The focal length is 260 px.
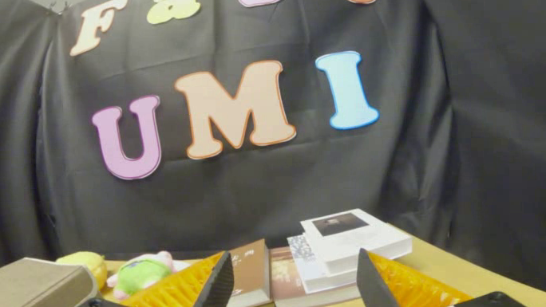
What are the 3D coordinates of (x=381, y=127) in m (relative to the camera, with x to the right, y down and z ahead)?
(0.378, -0.107, 0.855)

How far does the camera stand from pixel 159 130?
34.39 inches

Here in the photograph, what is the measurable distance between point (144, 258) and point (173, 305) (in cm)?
51.0

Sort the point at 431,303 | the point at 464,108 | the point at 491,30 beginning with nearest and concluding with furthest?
the point at 431,303
the point at 491,30
the point at 464,108

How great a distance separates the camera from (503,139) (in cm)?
60.6

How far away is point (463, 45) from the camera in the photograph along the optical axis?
68.8 cm

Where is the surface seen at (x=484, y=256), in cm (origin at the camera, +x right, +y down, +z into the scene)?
(77.2, 44.5, 65.9)

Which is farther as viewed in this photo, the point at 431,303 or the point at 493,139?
the point at 493,139

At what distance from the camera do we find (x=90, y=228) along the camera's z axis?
0.834 m

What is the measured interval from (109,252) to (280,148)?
2.763 ft

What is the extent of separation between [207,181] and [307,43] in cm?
67.0

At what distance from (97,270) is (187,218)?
426 millimetres

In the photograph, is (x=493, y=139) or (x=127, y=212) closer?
(x=493, y=139)

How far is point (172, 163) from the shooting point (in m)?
0.881

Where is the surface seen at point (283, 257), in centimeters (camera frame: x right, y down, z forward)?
(2.2, 29.5, 59.8)

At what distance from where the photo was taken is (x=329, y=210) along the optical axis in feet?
2.835

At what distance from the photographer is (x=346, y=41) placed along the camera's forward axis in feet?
2.870

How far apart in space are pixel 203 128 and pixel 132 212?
45.9cm

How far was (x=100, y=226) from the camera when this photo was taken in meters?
0.844

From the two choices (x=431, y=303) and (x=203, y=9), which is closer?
(x=431, y=303)

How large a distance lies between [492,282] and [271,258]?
50.8 centimetres

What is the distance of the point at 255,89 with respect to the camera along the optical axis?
2.863ft

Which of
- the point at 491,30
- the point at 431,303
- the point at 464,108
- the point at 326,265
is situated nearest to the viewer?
the point at 431,303
